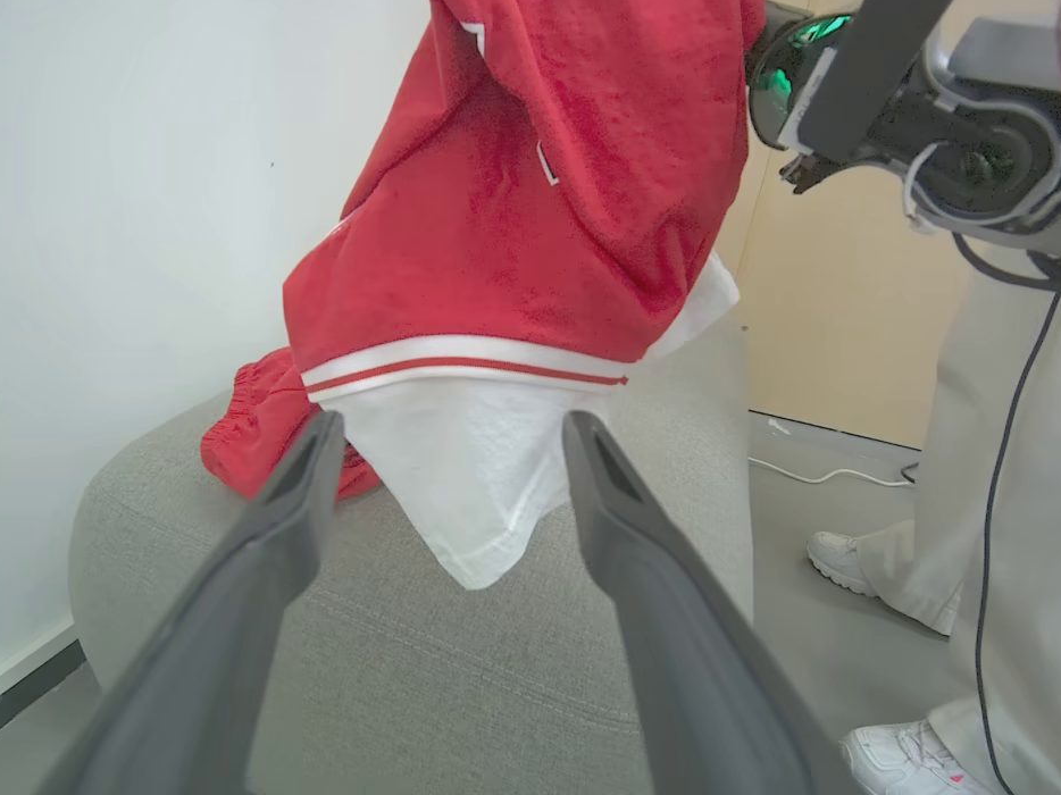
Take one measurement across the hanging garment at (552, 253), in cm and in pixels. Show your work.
Actual size ≈ 17.0 cm
Edge pixels: (365, 165), (709, 327)
Size in pixels = √((709 - 365)² + (327 - 165)²) = 380 px
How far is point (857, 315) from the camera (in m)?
1.298
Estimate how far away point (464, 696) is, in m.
0.342
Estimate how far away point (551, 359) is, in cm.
22.6
